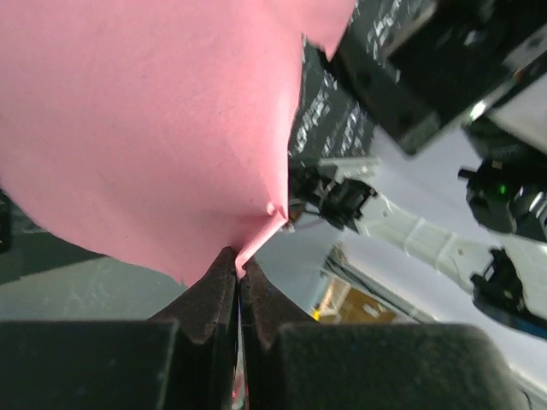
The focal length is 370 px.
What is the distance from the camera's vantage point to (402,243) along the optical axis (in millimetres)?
585

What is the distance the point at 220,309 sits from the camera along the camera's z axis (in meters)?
0.083

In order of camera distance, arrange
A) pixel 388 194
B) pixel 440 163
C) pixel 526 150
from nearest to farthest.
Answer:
pixel 526 150 < pixel 440 163 < pixel 388 194

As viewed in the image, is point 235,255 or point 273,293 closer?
point 273,293

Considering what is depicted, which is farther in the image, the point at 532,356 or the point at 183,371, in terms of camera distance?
the point at 532,356

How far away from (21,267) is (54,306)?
0.078m

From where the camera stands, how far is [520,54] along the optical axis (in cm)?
18.4

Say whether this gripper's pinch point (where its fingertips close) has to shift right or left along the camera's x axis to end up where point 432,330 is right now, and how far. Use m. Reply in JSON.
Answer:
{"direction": "right", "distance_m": 0.029}

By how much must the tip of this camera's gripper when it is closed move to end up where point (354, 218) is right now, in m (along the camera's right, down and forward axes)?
(0.147, 0.003, 0.477)

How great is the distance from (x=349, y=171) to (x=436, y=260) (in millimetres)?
352

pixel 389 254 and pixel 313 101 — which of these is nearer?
pixel 313 101

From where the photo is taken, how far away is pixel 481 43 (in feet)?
0.673

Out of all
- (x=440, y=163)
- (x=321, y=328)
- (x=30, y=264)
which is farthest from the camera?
(x=440, y=163)

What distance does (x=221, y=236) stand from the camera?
0.487 feet

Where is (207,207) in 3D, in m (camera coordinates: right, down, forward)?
(-0.028, 0.001, 0.151)

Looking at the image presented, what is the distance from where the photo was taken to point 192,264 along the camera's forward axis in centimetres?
15.7

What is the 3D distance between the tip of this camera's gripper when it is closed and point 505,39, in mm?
177

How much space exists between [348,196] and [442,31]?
43.5cm

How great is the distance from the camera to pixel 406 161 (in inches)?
35.34

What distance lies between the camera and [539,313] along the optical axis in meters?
0.451

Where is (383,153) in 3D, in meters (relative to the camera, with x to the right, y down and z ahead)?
(0.269, -0.128, 0.937)

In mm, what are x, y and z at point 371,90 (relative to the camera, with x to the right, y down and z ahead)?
(52, -61, 201)

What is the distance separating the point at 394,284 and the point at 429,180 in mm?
276

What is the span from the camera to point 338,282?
116.9 centimetres

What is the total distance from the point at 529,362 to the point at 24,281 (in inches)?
36.43

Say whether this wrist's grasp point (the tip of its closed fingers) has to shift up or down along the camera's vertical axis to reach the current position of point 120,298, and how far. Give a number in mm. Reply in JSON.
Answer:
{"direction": "down", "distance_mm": 115}

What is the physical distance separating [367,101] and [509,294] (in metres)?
0.407
